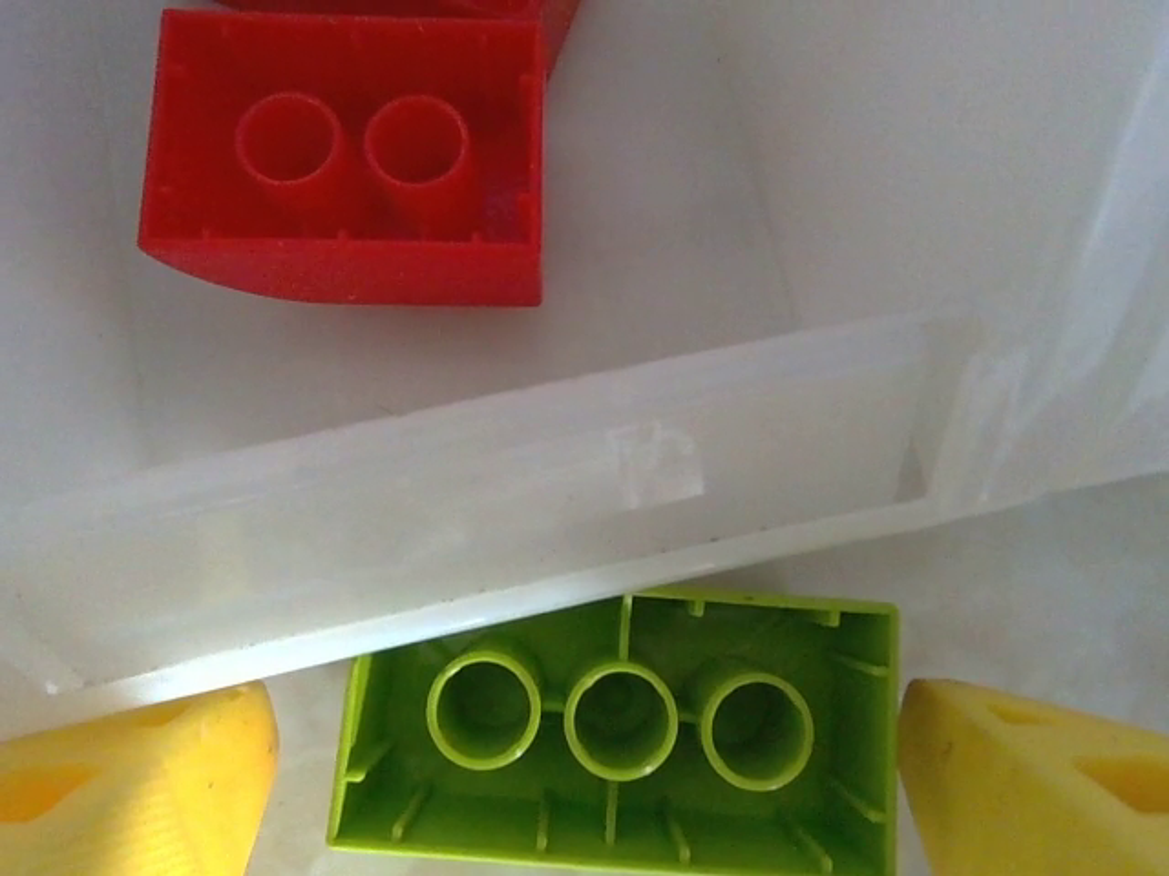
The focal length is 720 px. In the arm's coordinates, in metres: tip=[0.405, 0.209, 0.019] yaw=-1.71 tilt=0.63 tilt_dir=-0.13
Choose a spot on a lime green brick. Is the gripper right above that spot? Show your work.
Lime green brick: pixel (621, 749)
Spot straight below the gripper: (589, 716)
Gap right in the picture ≈ 0.003 m
Gap up in the picture ≈ -0.003 m
Picture right, in the arm's axes = (cos(yaw), sin(yaw)) = (cos(-1.71), sin(-1.71)) = (-0.139, -0.990)
Picture up, in the arm's axes = (-sin(yaw), cos(yaw)) = (0.990, -0.139)
Move = gap right × picture right + gap up × picture up = 0.003 × (-0.139, -0.990) + (-0.003) × (0.990, -0.139) = (-0.003, -0.003) m
New position = tip + move = (0.405, 0.209) + (-0.003, -0.003) = (0.402, 0.206) m
Distance to move = √((-0.003)² + (-0.003)²) = 0.004 m
Lined up (within 0.02 m)? 0.004 < 0.02, so yes
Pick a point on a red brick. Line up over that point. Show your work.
Red brick: pixel (347, 156)
Spot straight below the gripper: (589, 716)
Gap right in the picture ≈ -0.031 m
Gap up in the picture ≈ 0.070 m
Picture right, in the arm's axes = (cos(yaw), sin(yaw)) = (cos(-1.71), sin(-1.71)) = (-0.139, -0.990)
Picture up, in the arm's axes = (-sin(yaw), cos(yaw)) = (0.990, -0.139)
Move = gap right × picture right + gap up × picture up = -0.031 × (-0.139, -0.990) + 0.070 × (0.990, -0.139) = (0.074, 0.021) m
New position = tip + move = (0.405, 0.209) + (0.074, 0.021) = (0.479, 0.230) m
Distance to move = √(0.074² + 0.021²) = 0.077 m
Already lined up (within 0.02 m)? 0.077 ≥ 0.02, so no
